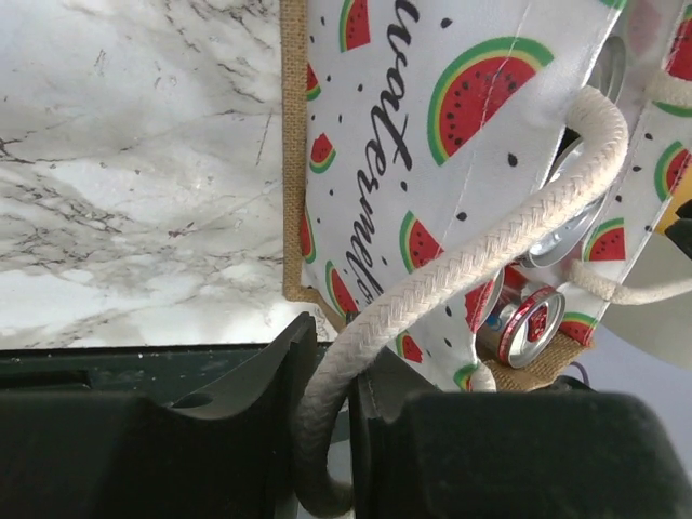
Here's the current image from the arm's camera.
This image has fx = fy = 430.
The point at (627, 385) has a depth from the camera of 29 inches.
The estimated depth of the point at (661, 120) from the camera is 8 inches.
The camera is separated from the point at (410, 171) by 7 inches.
The 3D distance between the point at (410, 171) and the point at (627, 385) comes to 30 inches.
A straight line from the point at (233, 233) to the point at (42, 233) would be 4 inches long.
